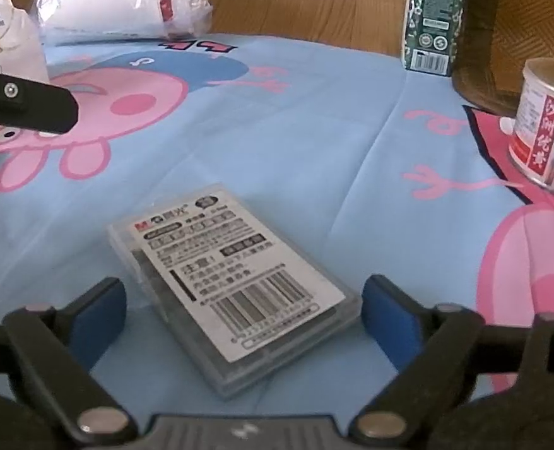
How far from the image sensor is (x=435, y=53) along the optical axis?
36.2cm

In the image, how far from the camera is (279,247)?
6.37 inches

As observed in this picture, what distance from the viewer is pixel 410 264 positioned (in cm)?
17.4

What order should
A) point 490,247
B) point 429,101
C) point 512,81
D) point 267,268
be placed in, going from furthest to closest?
point 512,81 > point 429,101 > point 490,247 > point 267,268

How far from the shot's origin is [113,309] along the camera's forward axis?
128mm

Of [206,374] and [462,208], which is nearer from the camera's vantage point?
[206,374]

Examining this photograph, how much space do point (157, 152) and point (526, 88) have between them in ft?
0.66

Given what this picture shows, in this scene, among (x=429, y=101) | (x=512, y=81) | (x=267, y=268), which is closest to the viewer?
(x=267, y=268)

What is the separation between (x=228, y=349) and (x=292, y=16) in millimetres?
400

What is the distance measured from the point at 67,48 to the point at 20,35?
12.5 centimetres

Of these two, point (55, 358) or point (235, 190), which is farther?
point (235, 190)

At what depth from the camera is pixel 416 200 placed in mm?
208

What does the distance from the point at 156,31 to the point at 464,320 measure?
1.242 ft

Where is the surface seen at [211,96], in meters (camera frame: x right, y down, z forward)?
(-0.041, -0.080, 0.287)

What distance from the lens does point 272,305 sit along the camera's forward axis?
0.465 ft

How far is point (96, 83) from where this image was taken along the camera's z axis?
0.31m

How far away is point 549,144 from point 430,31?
0.613ft

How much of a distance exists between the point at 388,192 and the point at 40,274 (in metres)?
0.15

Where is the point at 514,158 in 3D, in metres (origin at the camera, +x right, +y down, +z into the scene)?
(0.134, -0.034, 0.238)

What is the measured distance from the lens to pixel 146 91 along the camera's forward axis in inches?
11.74

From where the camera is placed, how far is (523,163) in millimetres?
230

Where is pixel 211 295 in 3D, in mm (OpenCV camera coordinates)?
(-20, 22, 145)

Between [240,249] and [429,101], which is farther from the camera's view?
[429,101]
